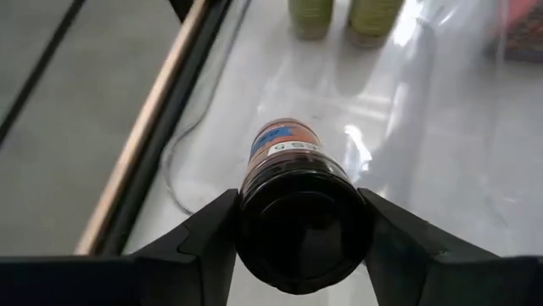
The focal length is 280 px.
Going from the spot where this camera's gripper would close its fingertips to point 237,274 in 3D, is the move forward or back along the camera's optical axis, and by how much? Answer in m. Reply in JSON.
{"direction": "forward", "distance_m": 0.115}

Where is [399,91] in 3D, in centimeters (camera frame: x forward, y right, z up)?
(25.2, 11.6, 5.9)

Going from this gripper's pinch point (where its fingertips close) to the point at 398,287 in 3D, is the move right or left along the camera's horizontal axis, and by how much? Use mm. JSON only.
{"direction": "right", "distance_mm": 24}

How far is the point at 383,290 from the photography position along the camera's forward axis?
0.268ft

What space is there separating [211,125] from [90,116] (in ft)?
4.133

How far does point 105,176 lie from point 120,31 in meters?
0.728

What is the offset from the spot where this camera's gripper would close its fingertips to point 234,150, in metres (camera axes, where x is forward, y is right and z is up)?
(0.143, -0.046, 0.024)

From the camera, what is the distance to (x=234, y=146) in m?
0.254

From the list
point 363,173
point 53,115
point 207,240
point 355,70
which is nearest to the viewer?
point 207,240

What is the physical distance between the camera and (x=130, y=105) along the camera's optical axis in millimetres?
1229

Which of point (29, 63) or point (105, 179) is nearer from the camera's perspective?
point (105, 179)

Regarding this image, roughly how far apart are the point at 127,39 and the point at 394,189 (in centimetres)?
149.3

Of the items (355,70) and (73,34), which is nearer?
(355,70)

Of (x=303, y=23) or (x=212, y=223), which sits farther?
(x=303, y=23)

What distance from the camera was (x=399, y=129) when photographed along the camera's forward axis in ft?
0.796

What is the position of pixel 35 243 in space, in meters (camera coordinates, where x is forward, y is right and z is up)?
(1.113, -0.974, -0.359)

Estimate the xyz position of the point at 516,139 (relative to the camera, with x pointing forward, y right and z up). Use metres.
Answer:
(0.230, 0.206, 0.013)

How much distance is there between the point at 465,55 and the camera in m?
0.254

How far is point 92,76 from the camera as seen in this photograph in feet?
4.257

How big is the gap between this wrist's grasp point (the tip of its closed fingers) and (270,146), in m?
0.026

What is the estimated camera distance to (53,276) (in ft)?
0.113

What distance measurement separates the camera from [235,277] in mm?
224

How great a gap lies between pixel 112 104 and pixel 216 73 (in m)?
1.193

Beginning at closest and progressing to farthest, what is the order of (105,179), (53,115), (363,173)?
(363,173), (105,179), (53,115)

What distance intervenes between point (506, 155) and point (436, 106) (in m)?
0.068

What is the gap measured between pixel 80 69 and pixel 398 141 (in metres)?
1.555

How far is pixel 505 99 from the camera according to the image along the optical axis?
24.0 centimetres
